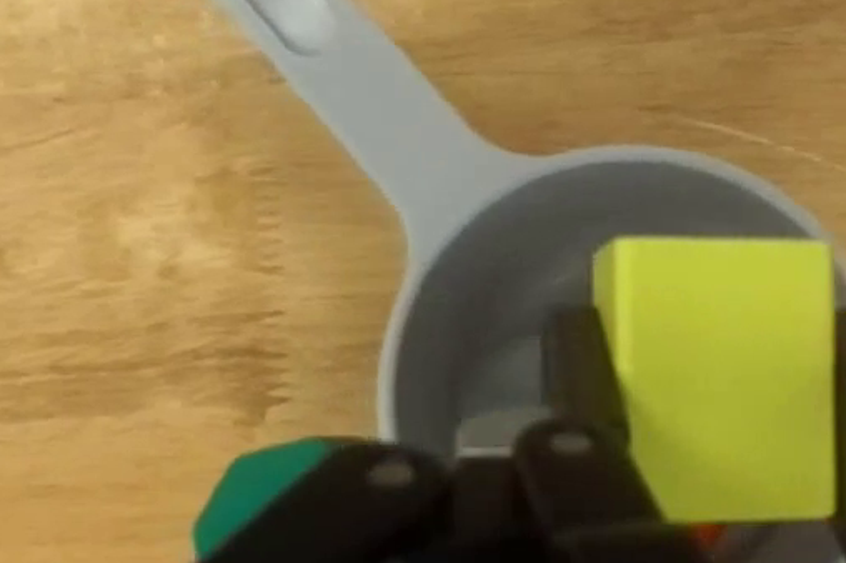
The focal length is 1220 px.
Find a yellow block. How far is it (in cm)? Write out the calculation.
Location: (715, 305)
Edges: (713, 239), (713, 522)
Apparent size = 522 - 239 = 283 px
True size ≈ 3.5 cm
Depth = focal length * true size / apparent size = 1220 * 3.5 / 283 = 15.1 cm
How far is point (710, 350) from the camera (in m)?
0.153
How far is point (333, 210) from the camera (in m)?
0.272
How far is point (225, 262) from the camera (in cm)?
27.2
